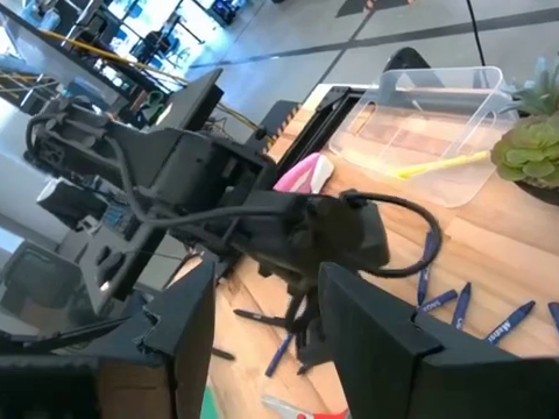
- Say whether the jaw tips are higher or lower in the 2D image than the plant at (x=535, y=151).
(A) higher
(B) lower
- B
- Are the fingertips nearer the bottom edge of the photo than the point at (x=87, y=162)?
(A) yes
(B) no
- A
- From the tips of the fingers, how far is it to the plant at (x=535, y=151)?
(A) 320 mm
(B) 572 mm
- A
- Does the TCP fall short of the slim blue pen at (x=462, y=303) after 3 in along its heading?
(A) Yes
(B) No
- A
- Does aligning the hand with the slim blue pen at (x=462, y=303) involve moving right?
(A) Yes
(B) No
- A
